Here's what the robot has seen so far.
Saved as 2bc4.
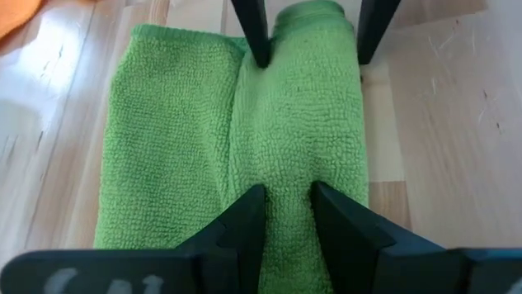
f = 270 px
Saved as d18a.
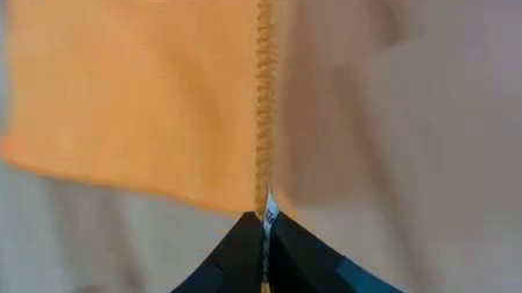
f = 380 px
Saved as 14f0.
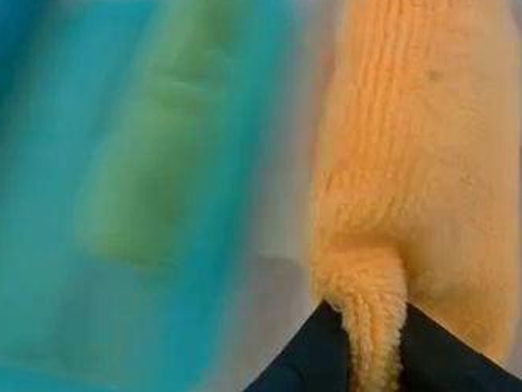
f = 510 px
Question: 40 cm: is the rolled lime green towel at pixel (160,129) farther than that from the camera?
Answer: no

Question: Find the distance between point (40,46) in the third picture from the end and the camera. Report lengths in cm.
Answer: 17.7 cm

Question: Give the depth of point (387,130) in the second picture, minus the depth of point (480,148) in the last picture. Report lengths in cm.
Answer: 10.8 cm

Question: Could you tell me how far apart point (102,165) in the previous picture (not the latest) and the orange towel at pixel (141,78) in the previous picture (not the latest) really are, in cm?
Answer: 7.5 cm

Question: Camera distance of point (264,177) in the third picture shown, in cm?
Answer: 26.4 cm

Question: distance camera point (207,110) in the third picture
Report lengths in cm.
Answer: 25.4 cm

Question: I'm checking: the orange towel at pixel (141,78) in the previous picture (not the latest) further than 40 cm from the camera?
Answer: no

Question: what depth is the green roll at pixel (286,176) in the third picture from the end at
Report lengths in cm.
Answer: 10.1 cm

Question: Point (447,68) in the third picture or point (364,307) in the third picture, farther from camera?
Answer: point (447,68) in the third picture

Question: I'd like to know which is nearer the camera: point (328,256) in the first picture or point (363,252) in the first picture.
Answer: point (363,252) in the first picture

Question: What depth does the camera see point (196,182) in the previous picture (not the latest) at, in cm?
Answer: 25.1 cm

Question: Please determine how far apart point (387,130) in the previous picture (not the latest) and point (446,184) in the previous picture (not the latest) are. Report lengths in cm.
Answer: 4.1 cm

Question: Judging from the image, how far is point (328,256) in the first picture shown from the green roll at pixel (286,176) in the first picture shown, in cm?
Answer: 3.2 cm

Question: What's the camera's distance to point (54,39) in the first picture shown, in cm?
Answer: 17.4 cm

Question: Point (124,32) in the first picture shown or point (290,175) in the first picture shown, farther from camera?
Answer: point (124,32) in the first picture shown

